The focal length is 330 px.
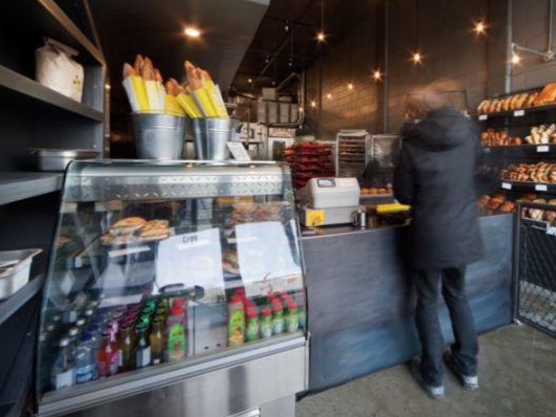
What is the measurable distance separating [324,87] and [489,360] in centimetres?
917

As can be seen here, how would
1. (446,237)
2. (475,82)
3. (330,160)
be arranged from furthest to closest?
(330,160) → (475,82) → (446,237)

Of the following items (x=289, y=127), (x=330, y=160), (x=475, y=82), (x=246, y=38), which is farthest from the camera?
(x=289, y=127)

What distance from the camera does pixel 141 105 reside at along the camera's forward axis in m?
1.37

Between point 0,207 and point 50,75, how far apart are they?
675mm

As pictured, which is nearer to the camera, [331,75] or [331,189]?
[331,189]

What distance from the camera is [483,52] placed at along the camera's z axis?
4405 millimetres

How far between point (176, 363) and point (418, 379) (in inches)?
60.6

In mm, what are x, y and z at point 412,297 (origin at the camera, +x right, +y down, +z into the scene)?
(910, 596, 2165)

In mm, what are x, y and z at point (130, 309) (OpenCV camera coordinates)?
(-589, 412, 1461)

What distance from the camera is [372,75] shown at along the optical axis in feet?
24.2

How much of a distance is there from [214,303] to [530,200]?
386 centimetres

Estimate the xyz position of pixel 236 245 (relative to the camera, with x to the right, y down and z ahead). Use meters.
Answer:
(-0.18, 0.17, 1.55)

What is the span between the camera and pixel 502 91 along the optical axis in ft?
13.3

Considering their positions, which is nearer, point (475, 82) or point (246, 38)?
point (246, 38)

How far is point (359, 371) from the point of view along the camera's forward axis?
6.86 ft

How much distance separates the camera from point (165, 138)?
142 centimetres

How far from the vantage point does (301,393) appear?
197 cm

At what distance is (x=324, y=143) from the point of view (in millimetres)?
7498

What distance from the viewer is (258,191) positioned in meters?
1.45

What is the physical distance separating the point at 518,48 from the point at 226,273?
434 centimetres

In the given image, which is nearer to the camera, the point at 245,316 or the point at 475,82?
the point at 245,316

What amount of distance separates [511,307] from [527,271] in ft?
1.85
